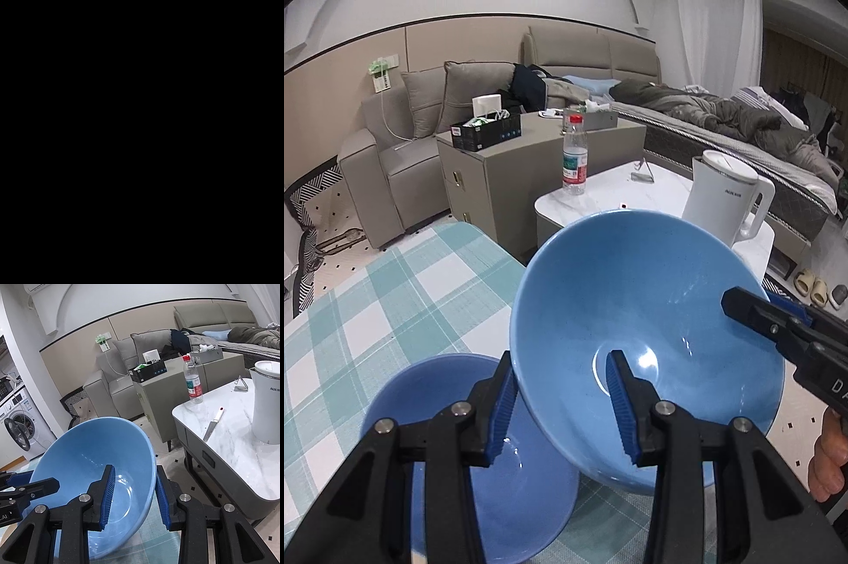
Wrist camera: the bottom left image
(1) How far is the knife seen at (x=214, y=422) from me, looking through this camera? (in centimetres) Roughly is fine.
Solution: About 51 cm
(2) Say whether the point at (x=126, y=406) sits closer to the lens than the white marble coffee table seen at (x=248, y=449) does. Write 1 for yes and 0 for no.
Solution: 0
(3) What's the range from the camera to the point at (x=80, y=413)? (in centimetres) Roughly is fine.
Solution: About 209 cm
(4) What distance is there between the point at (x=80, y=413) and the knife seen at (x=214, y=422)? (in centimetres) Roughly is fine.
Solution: About 196 cm
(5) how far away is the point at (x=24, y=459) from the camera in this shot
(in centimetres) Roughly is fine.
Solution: About 166 cm
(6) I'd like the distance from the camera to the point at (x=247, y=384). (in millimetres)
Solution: About 680 mm
